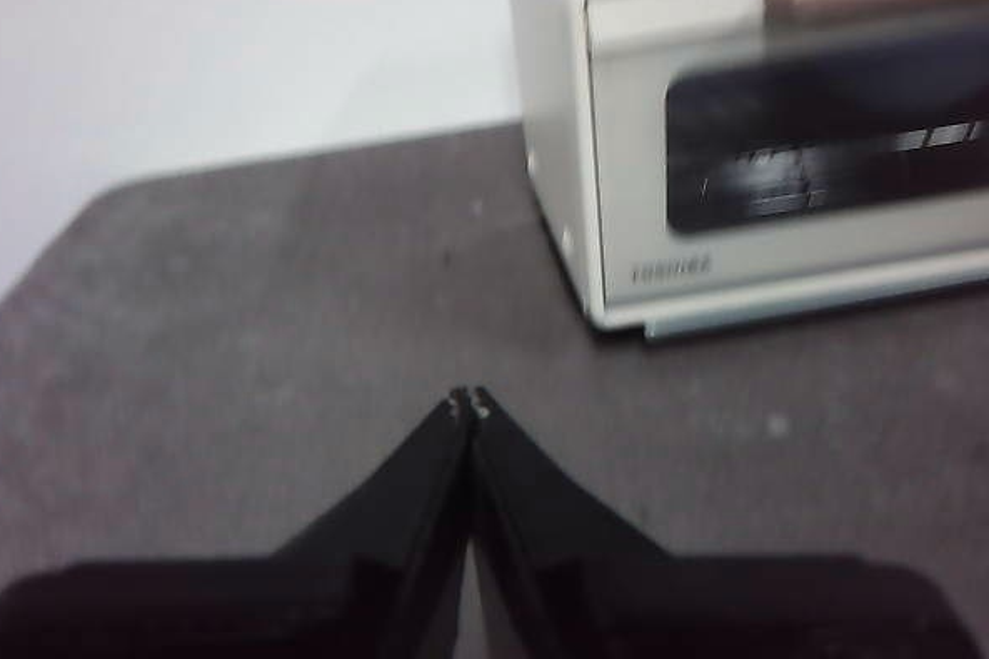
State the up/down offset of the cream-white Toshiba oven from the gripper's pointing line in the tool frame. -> Move 2.9 centimeters up.
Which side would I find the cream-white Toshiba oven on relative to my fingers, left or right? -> Looks like right.
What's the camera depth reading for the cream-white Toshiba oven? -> That's 33.8 centimeters.
